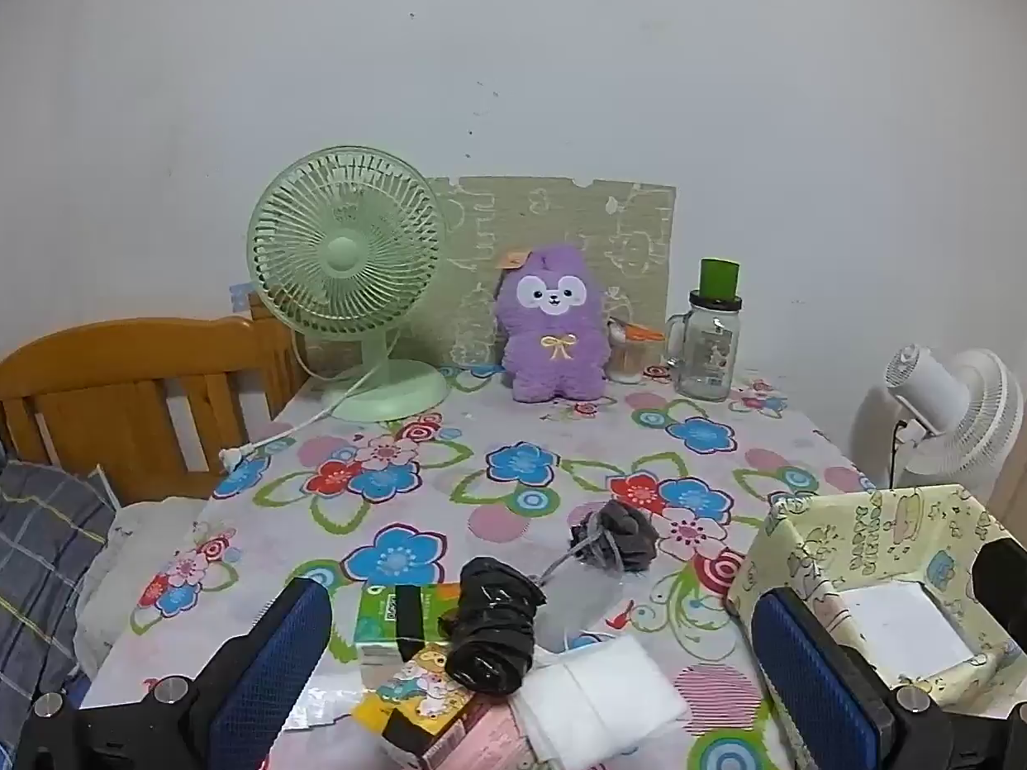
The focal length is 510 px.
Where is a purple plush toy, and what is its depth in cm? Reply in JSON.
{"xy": [549, 306], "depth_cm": 64.0}
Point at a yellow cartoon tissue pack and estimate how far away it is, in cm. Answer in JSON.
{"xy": [420, 712], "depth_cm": 23.1}
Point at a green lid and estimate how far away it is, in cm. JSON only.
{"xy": [719, 276], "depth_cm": 60.4}
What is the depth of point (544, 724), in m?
0.24
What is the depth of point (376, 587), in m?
0.33
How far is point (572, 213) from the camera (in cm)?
68.4
